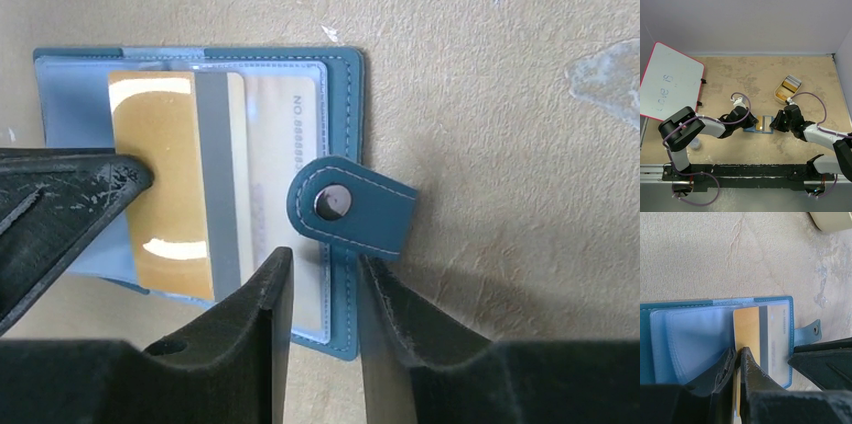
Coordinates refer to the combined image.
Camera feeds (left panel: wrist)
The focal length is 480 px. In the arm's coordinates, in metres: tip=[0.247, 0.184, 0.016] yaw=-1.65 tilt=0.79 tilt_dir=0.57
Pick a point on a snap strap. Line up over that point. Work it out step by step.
Snap strap: at (353, 204)
Where the gripper would land: (329, 252)
Error right in the image ~ 0.018 m
Error up in the image ~ 0.024 m
Image right, in the arm's axes = (cos(yaw), sin(yaw)) = (cos(-1.65), sin(-1.65)) = (-0.079, -0.997)
Image up, in the arm's axes = (-sin(yaw), cos(yaw)) = (0.997, -0.079)
Move = error right * image right + error up * image up = 0.018 * (-0.079, -0.997) + 0.024 * (0.997, -0.079) = (0.023, -0.020) m
Target = tip + move = (0.247, 0.184) + (0.023, -0.020) = (0.270, 0.164) m
Length of the move = sqrt(0.023**2 + (-0.020)**2) = 0.030 m
Lined up already (within 0.02 m)? 0.030 >= 0.02, so no
